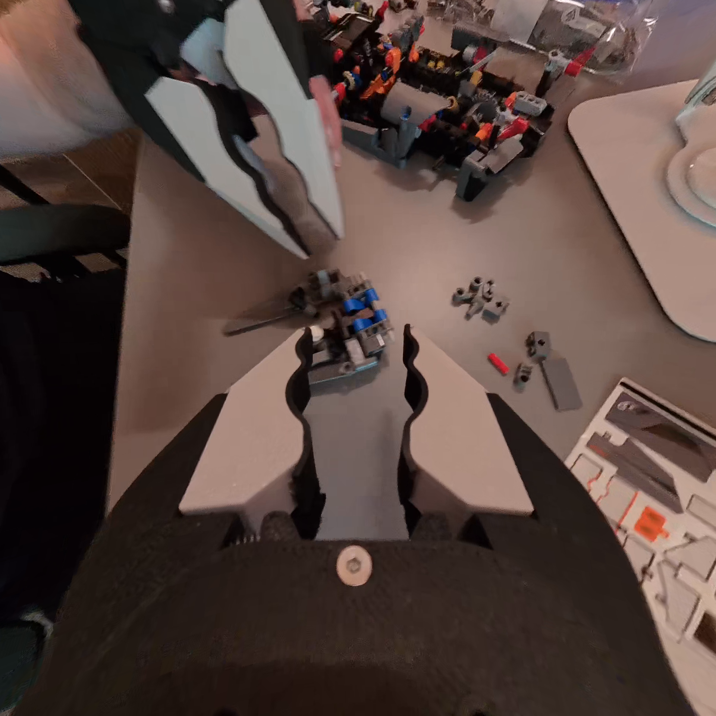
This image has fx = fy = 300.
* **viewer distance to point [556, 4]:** 26.8 cm
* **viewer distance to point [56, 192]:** 135.1 cm
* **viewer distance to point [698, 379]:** 18.9 cm
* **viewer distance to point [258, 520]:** 6.5 cm
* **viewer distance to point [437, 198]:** 24.7 cm
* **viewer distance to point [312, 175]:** 15.8 cm
